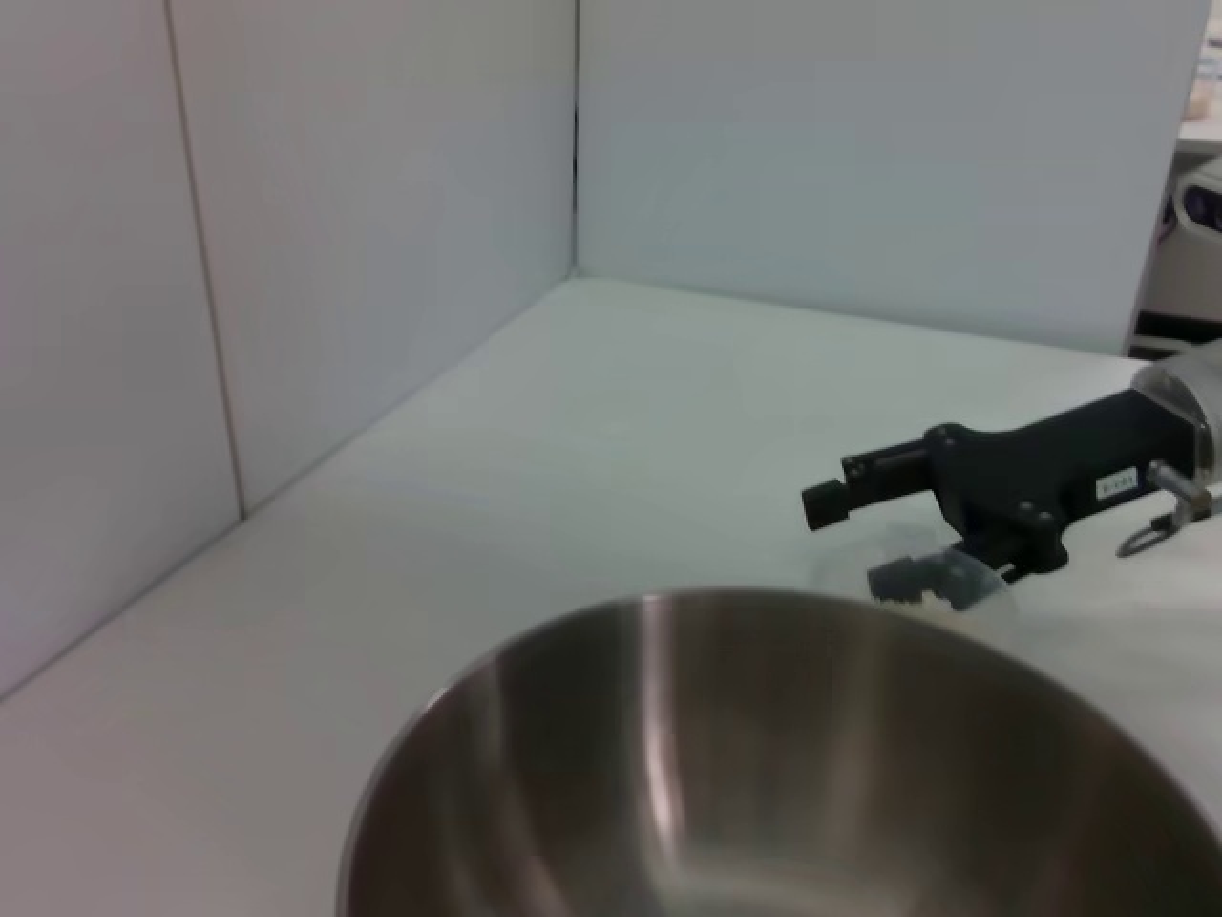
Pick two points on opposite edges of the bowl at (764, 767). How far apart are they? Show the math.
Physical size ≈ 21.5 cm
Edge pixels: (388, 752), (1148, 752)
Size in the image = 1148 - 388 = 760 px
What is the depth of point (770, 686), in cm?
40.5
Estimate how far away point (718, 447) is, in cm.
65.4
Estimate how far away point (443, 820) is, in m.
0.342
